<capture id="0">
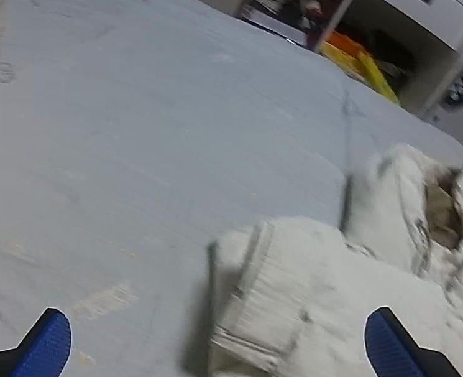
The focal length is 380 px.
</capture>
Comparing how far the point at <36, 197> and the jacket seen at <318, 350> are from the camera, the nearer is the jacket seen at <318, 350>.
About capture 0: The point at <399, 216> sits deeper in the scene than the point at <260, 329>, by 22.6 cm.
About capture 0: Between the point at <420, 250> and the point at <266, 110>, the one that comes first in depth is the point at <420, 250>.
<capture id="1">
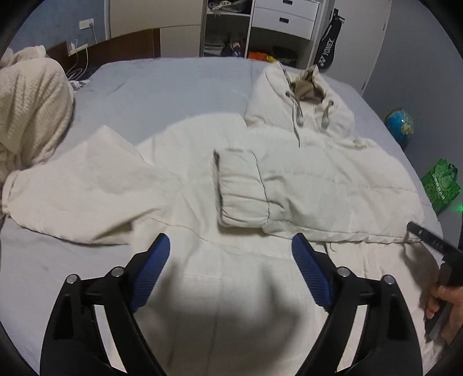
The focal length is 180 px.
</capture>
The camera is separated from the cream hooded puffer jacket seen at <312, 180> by 22.0 cm.
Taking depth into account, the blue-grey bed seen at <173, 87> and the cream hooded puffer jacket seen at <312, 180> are 50.3 cm apart.
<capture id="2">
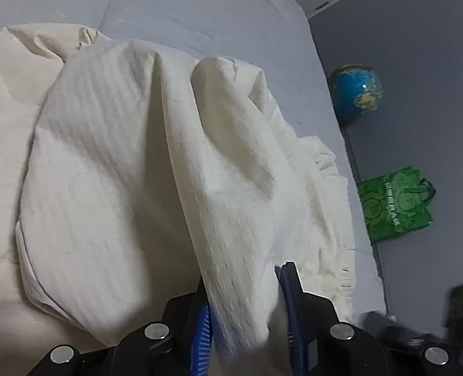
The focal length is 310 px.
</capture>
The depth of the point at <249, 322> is 8.9 cm.
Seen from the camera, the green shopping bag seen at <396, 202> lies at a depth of 130.9 cm.
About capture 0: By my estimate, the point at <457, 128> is 195.9 cm from the camera.
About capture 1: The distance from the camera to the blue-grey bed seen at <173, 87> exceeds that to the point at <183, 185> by 26.5 cm.
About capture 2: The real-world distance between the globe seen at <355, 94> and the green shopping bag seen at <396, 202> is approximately 56.7 cm.
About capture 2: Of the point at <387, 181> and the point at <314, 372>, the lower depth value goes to the point at <314, 372>.
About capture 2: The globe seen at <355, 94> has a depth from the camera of 141.2 cm.
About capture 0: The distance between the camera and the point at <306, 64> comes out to 89.9 cm.
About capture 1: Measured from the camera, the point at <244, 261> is 17.7 cm away.
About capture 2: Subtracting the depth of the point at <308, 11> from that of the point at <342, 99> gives -62.1 cm.
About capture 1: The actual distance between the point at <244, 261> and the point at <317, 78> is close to 47.0 cm.
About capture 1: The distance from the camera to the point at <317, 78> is 36.9 cm.
